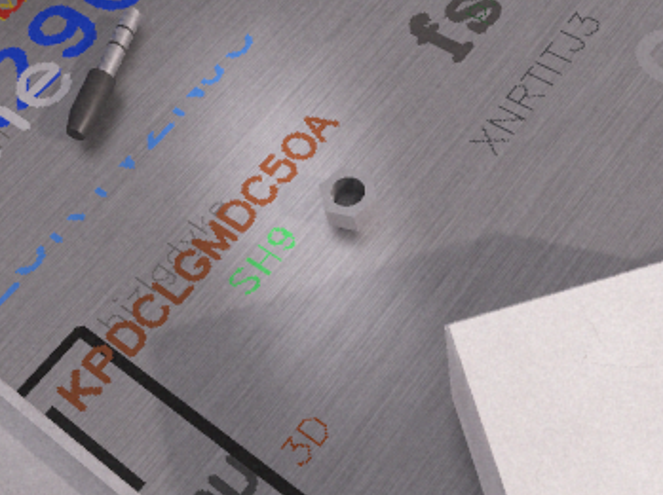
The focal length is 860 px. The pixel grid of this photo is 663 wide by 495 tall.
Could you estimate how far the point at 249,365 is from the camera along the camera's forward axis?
24.5cm

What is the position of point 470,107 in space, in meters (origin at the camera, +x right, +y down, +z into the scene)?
(0.045, -0.045, 0.277)

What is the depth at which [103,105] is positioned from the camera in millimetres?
296

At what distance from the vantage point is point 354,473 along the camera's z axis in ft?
0.74

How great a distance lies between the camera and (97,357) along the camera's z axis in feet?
0.83

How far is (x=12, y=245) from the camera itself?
27.9cm

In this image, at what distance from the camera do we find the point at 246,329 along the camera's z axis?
0.824ft

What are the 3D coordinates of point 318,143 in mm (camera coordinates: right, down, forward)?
(-4, -33, 280)

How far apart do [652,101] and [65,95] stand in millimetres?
196

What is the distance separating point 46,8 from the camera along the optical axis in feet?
1.08

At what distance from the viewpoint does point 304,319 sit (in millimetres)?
250
